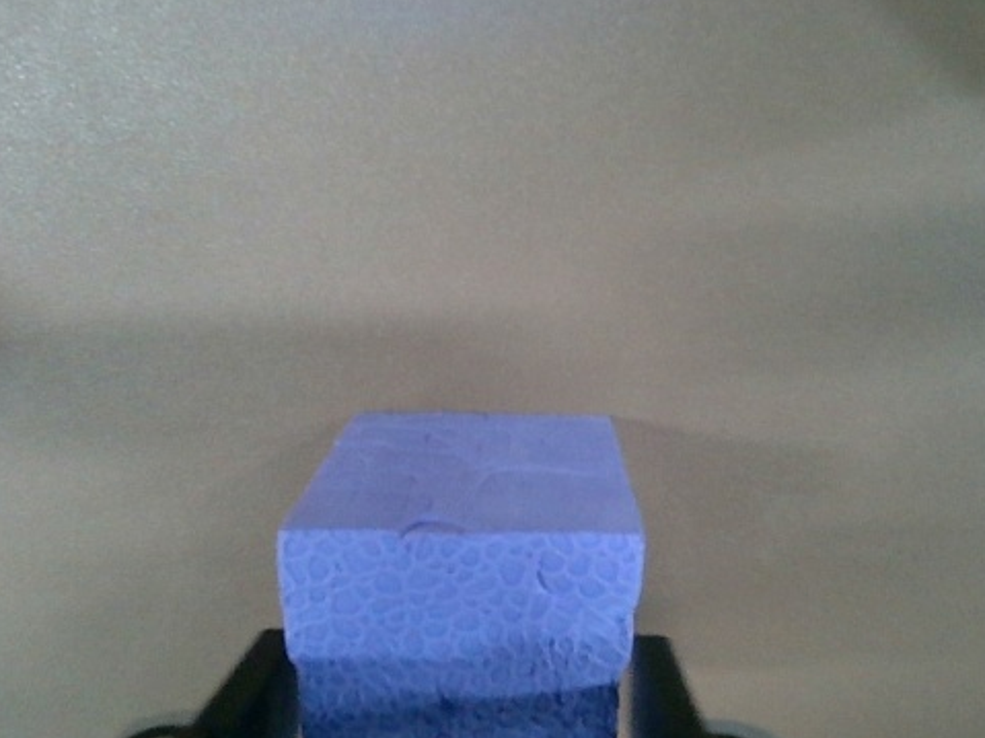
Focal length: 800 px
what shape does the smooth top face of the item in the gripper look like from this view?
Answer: It looks like a trapezoid, narrower at the far edge.
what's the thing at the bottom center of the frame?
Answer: a blue foam block
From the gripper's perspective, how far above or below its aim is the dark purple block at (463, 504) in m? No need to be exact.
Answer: 0.05 m up in the wrist view.
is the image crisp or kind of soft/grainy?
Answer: soft and grainy
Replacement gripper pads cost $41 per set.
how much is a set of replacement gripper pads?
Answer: A set costs $41.
